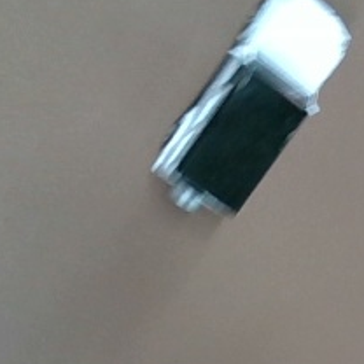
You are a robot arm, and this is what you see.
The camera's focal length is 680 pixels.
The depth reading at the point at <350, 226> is 43.5 cm.
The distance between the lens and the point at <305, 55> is 38.0 cm.
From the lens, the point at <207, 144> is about 37.6 cm away.
